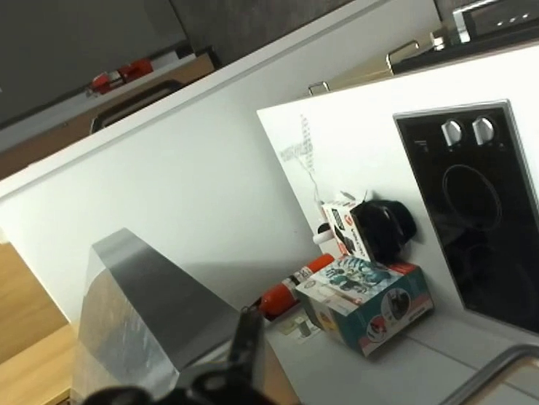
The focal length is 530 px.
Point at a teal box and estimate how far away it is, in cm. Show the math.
Location: (364, 297)
Edge pixels: (321, 329), (409, 264)
Size in pixels = √((409 - 321)² + (329 - 264)²) = 109 px
Physical size ≈ 29.0 cm
Distance from the camera = focal length × physical size / size in pixels = 530 × 29.0 / 109 = 141.0 cm
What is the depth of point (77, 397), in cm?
109.7
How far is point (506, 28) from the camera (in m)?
1.023
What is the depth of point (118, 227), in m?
1.604
